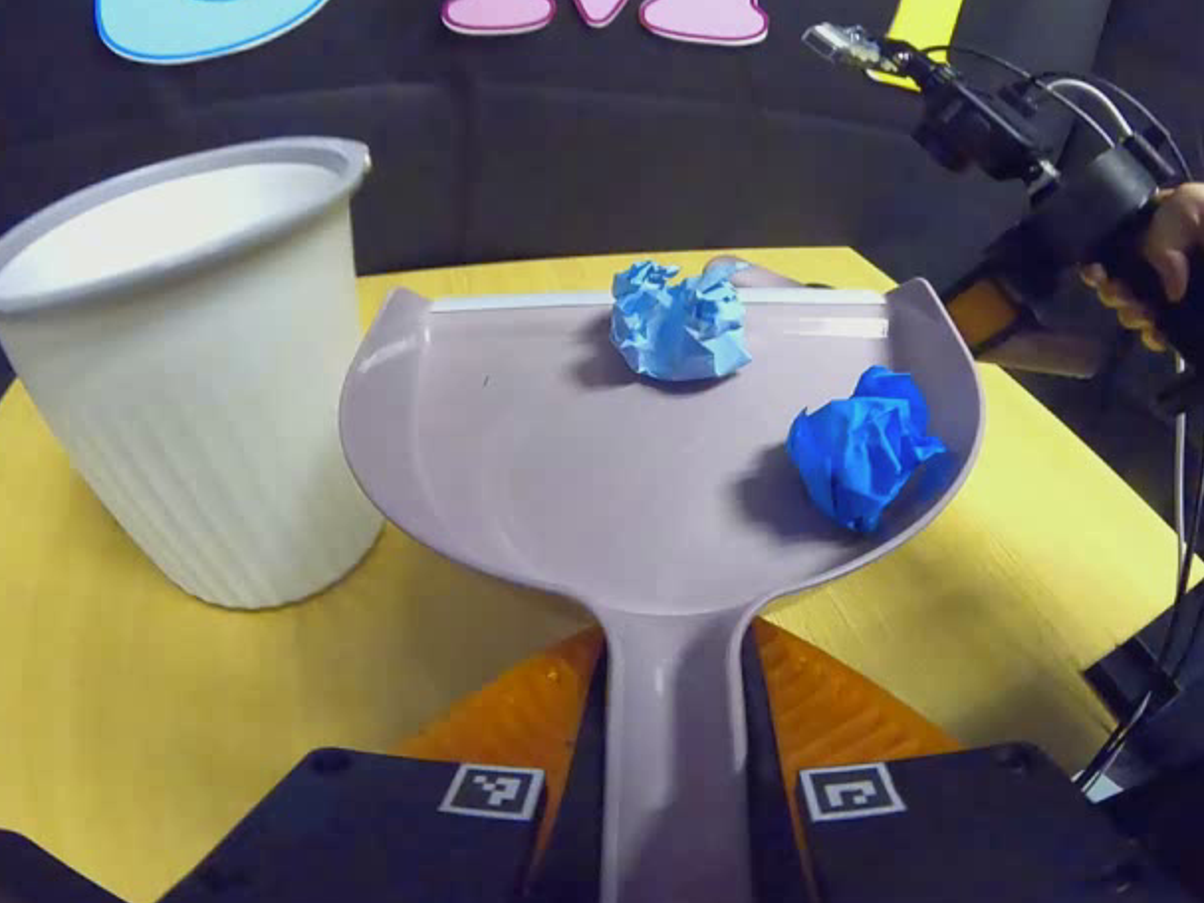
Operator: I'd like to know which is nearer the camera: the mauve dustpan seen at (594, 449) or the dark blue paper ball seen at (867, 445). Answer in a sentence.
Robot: Depth-wise, of the mauve dustpan seen at (594, 449) and the dark blue paper ball seen at (867, 445), the nearer is the dark blue paper ball.
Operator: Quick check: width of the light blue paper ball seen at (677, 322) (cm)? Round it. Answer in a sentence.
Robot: A grasp on the light blue paper ball seen at (677, 322) requires a jaw opening of about 4 cm.
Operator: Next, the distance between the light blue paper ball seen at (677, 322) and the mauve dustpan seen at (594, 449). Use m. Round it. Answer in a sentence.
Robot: The vector from the light blue paper ball seen at (677, 322) to the mauve dustpan seen at (594, 449) has a length of 0.05 m.
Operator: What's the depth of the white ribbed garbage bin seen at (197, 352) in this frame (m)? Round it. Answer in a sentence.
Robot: Seen from the camera, the white ribbed garbage bin seen at (197, 352) lies at a depth of 0.15 m.
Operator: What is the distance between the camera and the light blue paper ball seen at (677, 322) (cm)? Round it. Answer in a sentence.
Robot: Looking through the camera, the light blue paper ball seen at (677, 322) is about 19 cm away.
